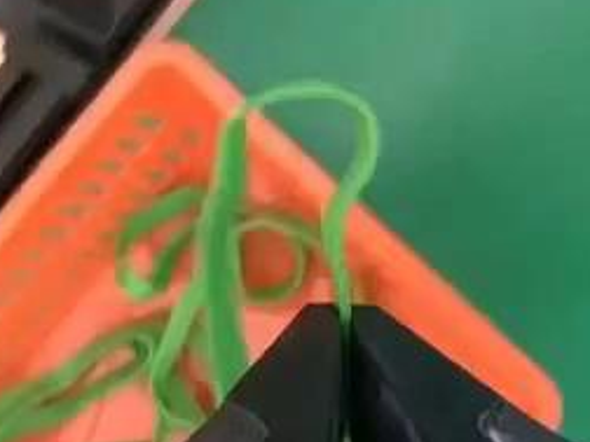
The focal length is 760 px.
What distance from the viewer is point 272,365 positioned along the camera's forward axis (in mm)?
83

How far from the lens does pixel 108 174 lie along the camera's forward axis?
0.176 metres

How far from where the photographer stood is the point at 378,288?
16.2 cm

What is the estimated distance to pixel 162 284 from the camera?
0.674 ft

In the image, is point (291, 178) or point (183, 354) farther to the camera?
point (183, 354)

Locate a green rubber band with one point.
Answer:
[300, 134]

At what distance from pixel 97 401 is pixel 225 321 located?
3.76 inches

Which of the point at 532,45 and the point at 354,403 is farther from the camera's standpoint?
the point at 532,45

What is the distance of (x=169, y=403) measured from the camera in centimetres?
20.9

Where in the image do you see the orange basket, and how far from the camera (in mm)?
(66,288), 204 mm

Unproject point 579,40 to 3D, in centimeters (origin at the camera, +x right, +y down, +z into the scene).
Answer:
(7.3, -4.7, 19.7)

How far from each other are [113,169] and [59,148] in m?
0.018

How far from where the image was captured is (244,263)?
20.7cm

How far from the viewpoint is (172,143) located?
0.609ft

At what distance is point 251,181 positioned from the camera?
0.201m

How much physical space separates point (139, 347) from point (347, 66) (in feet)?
0.319

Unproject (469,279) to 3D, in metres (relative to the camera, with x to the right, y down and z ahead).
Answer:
(0.047, 0.016, 0.205)

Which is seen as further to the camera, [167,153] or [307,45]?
[307,45]

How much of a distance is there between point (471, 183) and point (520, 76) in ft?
0.101
